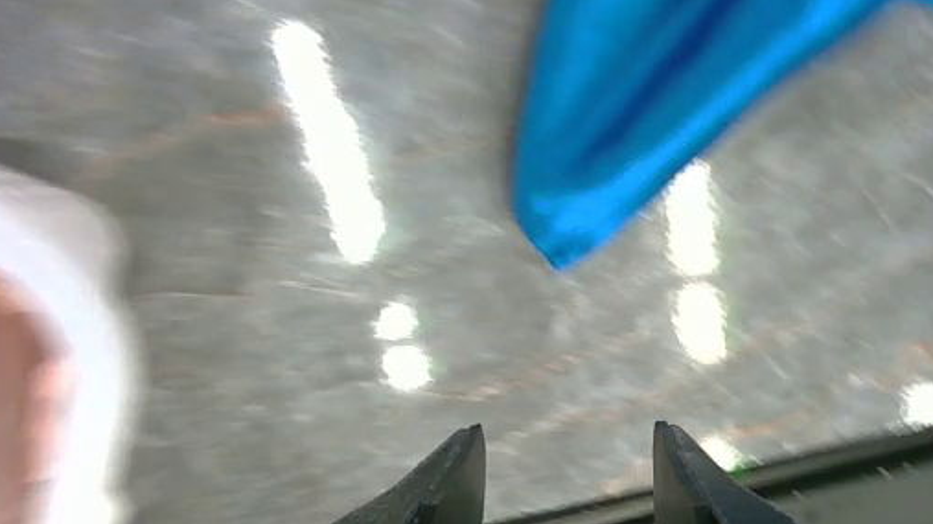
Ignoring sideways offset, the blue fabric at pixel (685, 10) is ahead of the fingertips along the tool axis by 142 mm.
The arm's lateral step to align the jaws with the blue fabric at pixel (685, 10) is 36 mm right.
